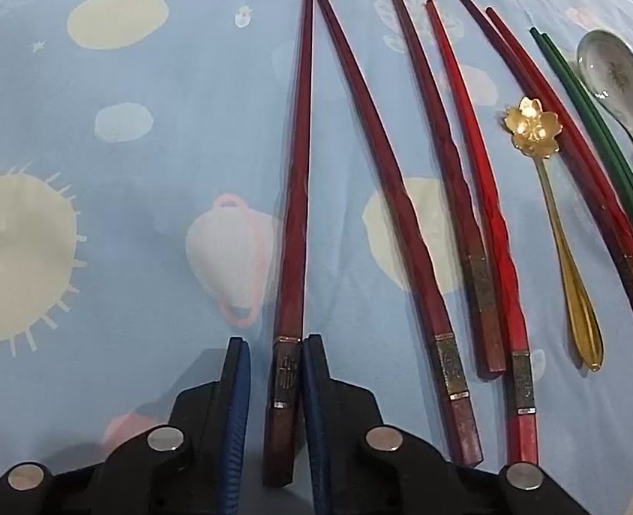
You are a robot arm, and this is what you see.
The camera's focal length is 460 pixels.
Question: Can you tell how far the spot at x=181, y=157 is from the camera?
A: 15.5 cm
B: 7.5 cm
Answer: A: 15.5 cm

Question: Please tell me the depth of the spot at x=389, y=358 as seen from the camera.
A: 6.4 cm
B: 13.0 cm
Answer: B: 13.0 cm

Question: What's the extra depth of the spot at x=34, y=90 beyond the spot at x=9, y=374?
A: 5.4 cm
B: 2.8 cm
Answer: A: 5.4 cm

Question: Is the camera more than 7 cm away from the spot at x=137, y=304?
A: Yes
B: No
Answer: A: Yes

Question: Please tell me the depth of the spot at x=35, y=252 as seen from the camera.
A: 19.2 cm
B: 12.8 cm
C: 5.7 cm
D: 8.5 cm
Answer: B: 12.8 cm

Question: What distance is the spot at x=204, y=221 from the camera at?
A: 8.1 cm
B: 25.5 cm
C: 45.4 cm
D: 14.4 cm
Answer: D: 14.4 cm

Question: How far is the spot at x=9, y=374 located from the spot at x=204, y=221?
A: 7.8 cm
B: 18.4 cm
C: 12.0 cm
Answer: A: 7.8 cm

